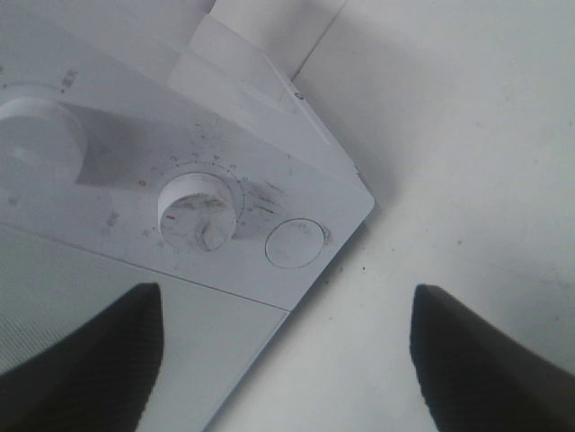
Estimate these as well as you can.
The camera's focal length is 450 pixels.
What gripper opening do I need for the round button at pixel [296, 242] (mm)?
35

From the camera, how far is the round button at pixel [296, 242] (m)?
0.256

